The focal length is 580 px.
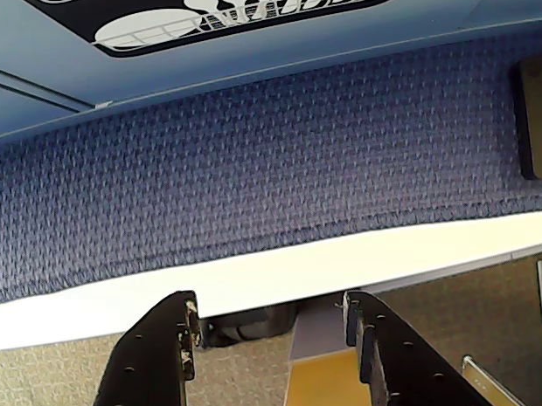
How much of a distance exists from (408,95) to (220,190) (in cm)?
11.8

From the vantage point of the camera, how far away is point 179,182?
1.076 ft

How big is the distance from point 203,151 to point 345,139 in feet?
0.263

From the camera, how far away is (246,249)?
33.0 centimetres

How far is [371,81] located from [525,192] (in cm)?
10.9

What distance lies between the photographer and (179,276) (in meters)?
0.346

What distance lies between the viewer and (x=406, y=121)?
1.032ft

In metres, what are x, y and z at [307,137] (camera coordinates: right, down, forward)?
(0.020, -0.037, 0.319)

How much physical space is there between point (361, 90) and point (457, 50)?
0.058 m

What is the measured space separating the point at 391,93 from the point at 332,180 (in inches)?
2.29

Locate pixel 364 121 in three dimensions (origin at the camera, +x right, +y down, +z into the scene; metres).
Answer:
(0.052, -0.045, 0.316)

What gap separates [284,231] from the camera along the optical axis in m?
0.327

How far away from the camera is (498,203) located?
0.317m

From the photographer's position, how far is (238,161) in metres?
0.324

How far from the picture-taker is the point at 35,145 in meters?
0.333

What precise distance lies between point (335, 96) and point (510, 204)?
0.118m

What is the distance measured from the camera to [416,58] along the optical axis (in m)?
0.311

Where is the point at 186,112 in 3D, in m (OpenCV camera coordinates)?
(-0.048, -0.051, 0.324)
